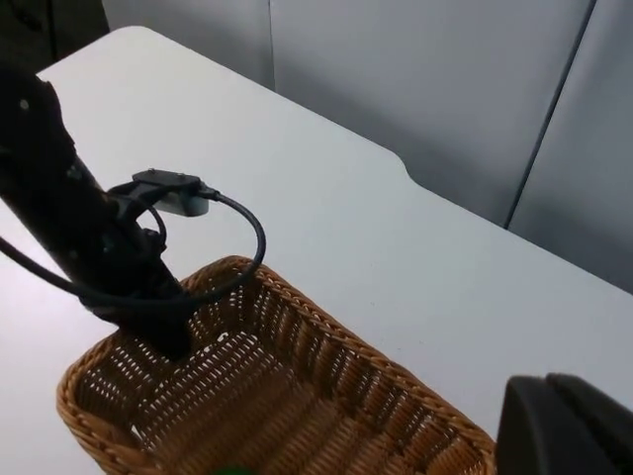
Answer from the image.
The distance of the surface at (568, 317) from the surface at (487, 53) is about 0.28 metres.
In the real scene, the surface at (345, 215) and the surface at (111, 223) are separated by 0.34 metres, point to point.
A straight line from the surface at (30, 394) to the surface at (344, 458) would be 0.29 metres long.
